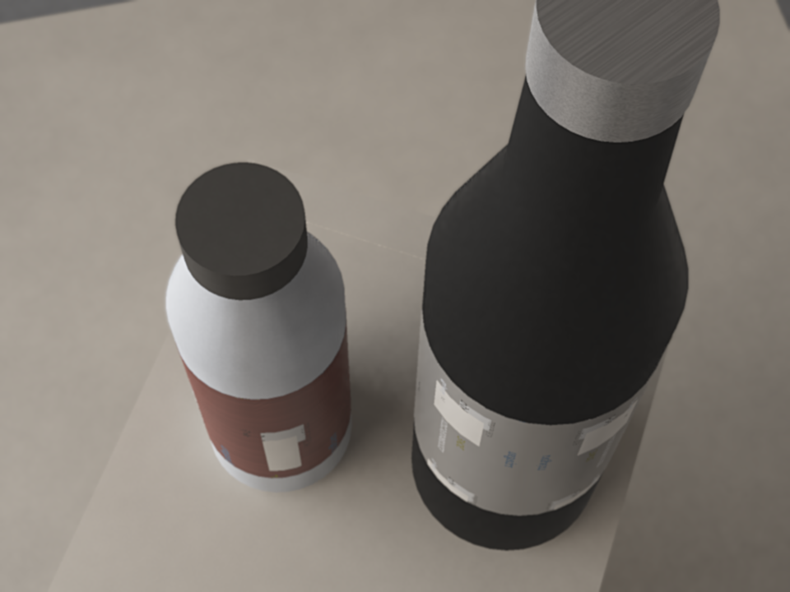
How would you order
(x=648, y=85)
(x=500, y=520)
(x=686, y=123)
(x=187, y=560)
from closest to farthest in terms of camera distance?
1. (x=648, y=85)
2. (x=500, y=520)
3. (x=187, y=560)
4. (x=686, y=123)

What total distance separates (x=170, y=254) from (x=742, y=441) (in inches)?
15.84

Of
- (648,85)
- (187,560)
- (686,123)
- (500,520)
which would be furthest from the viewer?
(686,123)

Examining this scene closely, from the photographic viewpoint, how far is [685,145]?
0.936 metres

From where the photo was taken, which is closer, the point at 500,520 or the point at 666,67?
the point at 666,67

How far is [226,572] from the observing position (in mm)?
402

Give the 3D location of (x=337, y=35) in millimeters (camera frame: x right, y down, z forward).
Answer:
(-43, -196, 975)

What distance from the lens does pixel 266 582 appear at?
40.1 cm

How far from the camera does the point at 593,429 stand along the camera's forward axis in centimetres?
31.2

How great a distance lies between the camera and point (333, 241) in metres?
0.453

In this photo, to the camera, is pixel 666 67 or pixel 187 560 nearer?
pixel 666 67

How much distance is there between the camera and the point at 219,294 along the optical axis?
30.4 cm

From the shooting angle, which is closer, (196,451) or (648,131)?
(648,131)

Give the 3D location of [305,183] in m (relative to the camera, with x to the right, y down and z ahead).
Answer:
(-0.032, -0.040, 0.463)

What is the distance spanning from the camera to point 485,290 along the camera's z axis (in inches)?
10.71

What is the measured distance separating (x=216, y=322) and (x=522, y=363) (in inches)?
3.14

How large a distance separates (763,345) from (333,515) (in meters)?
0.531

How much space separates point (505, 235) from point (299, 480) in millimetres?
170

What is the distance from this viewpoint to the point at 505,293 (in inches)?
10.56

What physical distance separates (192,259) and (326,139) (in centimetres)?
64.9

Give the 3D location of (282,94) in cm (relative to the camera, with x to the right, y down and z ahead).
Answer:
(-8.2, -14.8, 95.1)

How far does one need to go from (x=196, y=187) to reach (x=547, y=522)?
15.3 centimetres

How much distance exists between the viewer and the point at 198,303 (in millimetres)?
315
